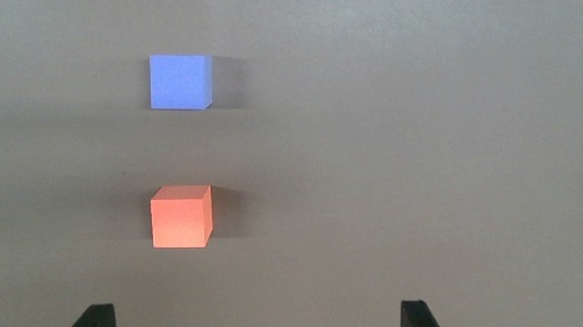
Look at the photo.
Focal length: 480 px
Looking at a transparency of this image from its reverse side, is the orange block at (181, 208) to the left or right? right
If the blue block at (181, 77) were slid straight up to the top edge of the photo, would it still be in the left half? yes
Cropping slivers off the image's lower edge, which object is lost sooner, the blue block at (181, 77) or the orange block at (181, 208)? the orange block
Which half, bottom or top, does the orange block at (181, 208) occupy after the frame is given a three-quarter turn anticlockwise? top
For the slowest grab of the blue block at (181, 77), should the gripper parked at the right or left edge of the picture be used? right
